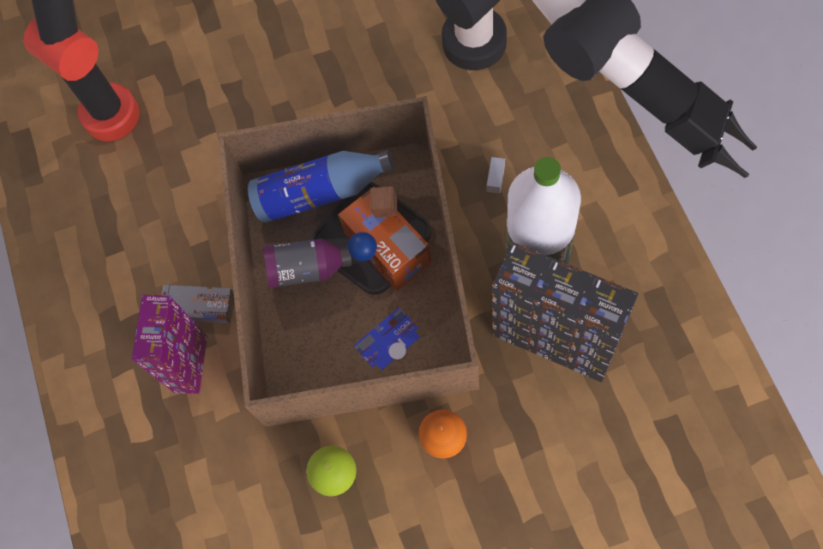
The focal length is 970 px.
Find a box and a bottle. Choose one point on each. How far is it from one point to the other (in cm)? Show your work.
Box: pixel (559, 310), depth ≈ 115.6 cm
Bottle: pixel (543, 210), depth ≈ 114.7 cm
Difference across the image ≈ 12.0 cm
Depth difference = 115.6 − 114.7 = 0.9 cm
Straight-line distance = √(difference across the image² + depth difference²) = √(12.0² + 0.9²) = 12.0 cm
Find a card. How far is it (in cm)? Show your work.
Pixel: (386, 337)
Opposite edges: (365, 359), (410, 320)
Span in the image = √((410 − 365)² + (359 − 320)²) = 60 px
Physical span ≈ 8.5 cm
Depth = focal length × physical span ÷ span in the image = 970 × 8.5 ÷ 60 = 137.4 cm
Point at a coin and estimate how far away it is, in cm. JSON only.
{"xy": [397, 351], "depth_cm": 136.5}
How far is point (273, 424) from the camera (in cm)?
134.0
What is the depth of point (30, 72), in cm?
158.9
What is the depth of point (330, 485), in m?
1.26
